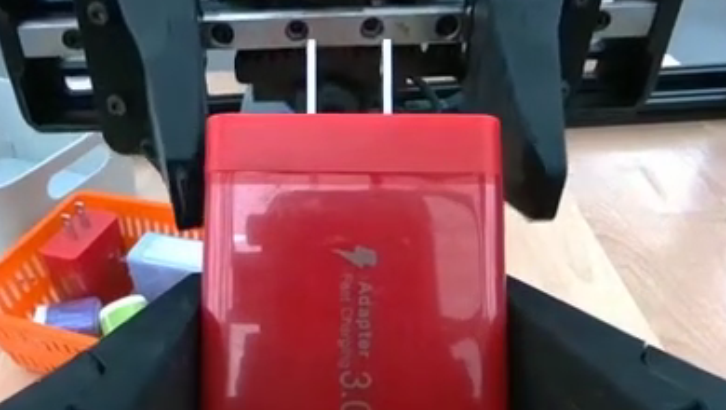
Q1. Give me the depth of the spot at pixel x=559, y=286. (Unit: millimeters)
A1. 382

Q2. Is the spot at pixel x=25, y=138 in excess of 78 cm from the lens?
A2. No

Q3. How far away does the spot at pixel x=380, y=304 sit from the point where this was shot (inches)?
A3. 3.5

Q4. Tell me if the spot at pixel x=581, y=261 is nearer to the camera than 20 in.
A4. Yes

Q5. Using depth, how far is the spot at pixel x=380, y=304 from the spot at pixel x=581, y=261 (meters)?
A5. 0.339

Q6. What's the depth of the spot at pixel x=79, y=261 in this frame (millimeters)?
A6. 325

